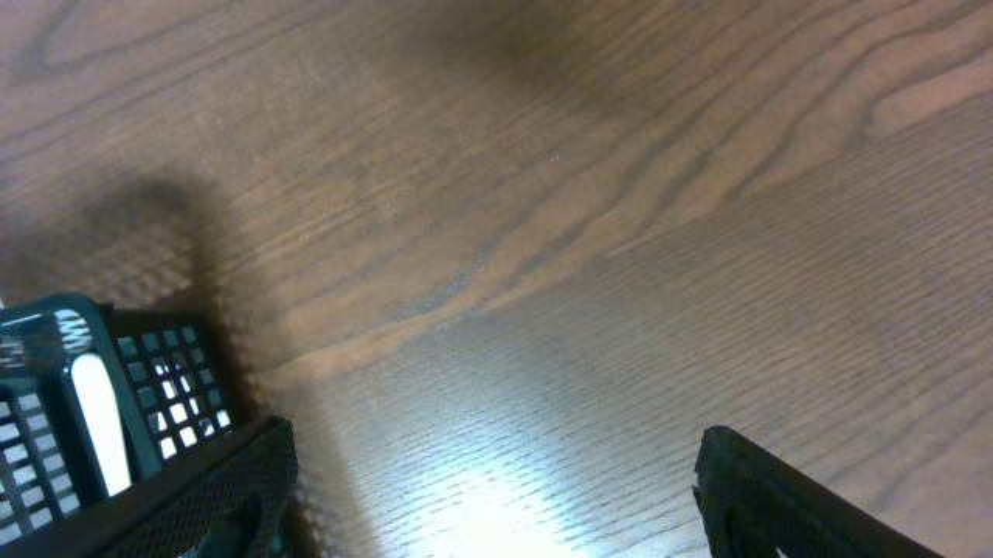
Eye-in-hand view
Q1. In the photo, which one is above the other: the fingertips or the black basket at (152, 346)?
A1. The black basket at (152, 346) appears above the fingertips in the photo.

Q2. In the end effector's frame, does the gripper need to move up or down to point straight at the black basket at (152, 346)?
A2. The gripper should go down.

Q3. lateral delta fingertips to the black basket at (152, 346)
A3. It's 6 in left.

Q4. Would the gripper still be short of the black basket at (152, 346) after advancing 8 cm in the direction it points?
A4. Yes

